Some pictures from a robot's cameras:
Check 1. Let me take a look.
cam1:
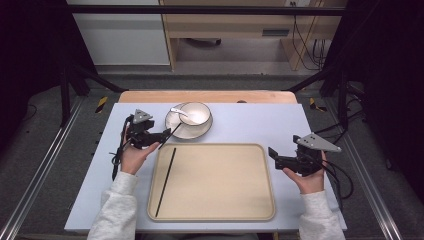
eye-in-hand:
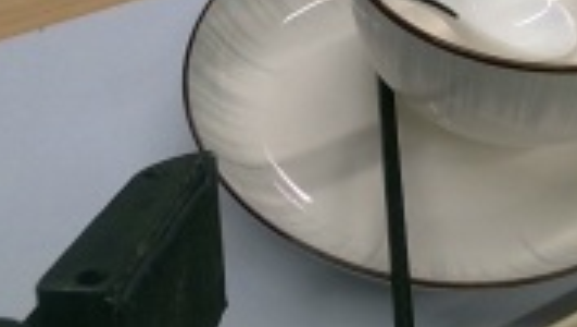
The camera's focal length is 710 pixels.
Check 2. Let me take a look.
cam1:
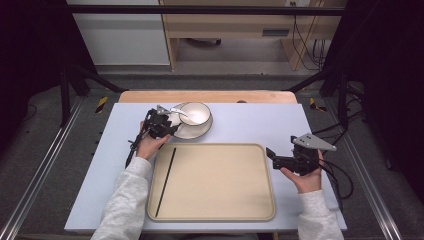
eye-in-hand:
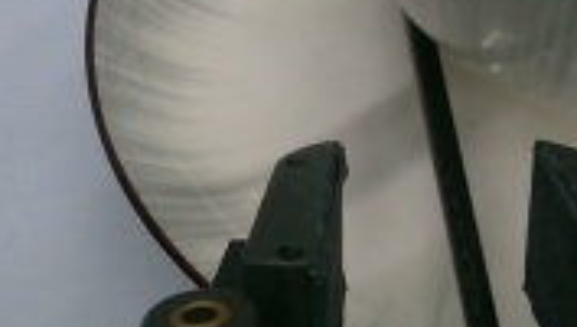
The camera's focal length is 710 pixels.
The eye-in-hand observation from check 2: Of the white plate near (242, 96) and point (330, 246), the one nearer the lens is point (330, 246).
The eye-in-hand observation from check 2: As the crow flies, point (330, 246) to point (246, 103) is 3.4 inches.
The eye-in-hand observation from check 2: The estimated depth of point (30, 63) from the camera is 7.6 inches.
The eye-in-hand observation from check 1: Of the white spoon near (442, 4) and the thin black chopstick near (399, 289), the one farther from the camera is the white spoon.
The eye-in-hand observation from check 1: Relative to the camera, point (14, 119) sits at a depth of 11.1 inches.
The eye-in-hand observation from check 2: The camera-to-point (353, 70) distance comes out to 6.6 inches.
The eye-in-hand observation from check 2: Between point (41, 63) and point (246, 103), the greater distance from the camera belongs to point (41, 63).
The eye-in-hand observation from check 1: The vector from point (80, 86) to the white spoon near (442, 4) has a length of 5.9 inches.
